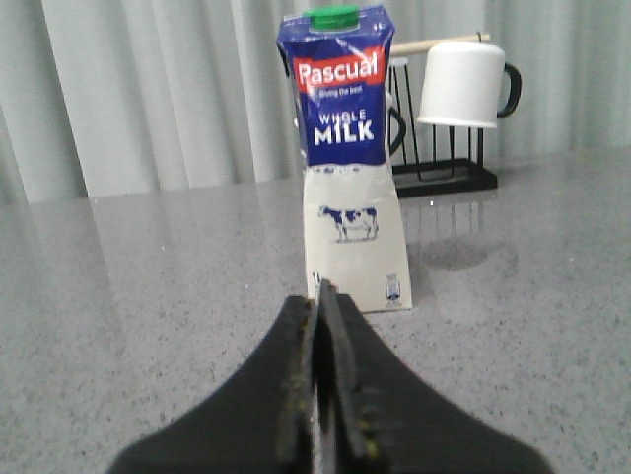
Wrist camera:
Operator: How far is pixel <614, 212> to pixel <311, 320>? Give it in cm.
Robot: It's about 48.8 centimetres.
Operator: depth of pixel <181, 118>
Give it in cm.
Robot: I'd say 77.0 centimetres.
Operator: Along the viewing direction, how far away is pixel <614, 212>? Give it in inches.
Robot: 19.1 inches, roughly.
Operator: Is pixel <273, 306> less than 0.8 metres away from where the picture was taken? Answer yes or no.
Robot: Yes
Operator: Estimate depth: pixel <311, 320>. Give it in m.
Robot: 0.099 metres, roughly.
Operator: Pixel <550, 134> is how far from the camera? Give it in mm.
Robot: About 769 millimetres.
